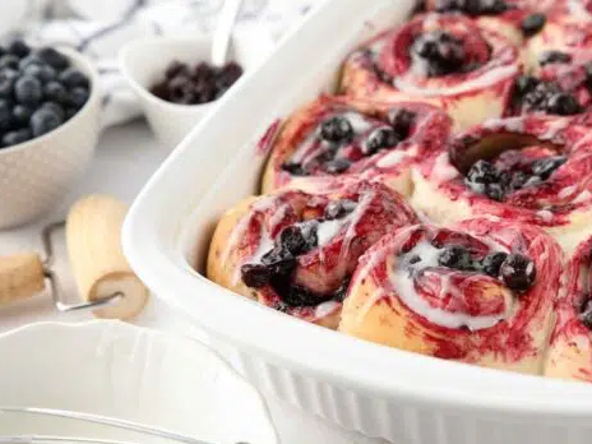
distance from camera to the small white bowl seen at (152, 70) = 88 centimetres
